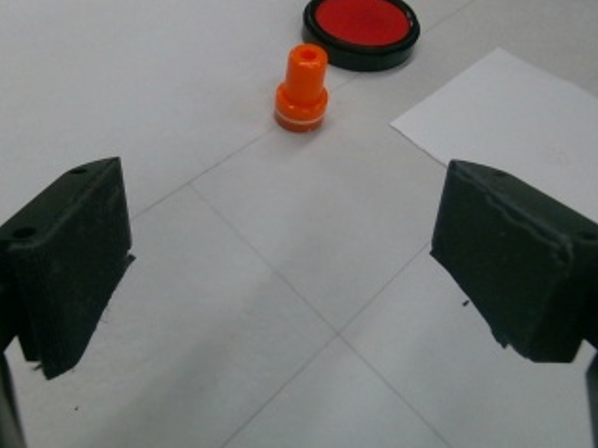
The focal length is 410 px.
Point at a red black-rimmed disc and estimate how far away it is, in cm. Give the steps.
Pixel: (362, 27)
Endpoints: (303, 33), (419, 33)
Apparent size = 419 - 303 = 116 px
Real size ≈ 6.6 cm
Distance from the camera = focal length * real size / apparent size = 410 * 6.6 / 116 = 23.3 cm
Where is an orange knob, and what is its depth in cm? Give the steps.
Pixel: (301, 93)
Endpoints: (300, 46), (300, 131)
Apparent size = 131 - 46 = 85 px
Real size ≈ 3.9 cm
Distance from the camera = focal length * real size / apparent size = 410 * 3.9 / 85 = 18.8 cm
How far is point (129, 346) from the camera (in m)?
0.144
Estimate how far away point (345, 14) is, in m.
0.241
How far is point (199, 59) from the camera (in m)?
0.232
